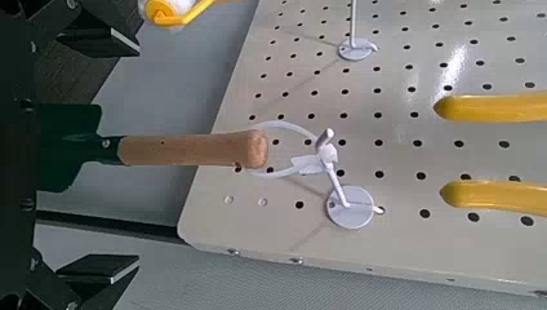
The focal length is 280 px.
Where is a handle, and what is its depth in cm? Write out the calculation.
Position in the image: (238, 149)
Opposite edges: (192, 134), (192, 164)
Apparent span = 164 - 134 = 30 px
True span ~ 1.6 cm
Distance from the camera = focal length * true span / apparent span = 280 * 1.6 / 30 = 14.9 cm
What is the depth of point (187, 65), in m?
0.413
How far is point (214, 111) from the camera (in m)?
0.345
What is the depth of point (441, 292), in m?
0.189
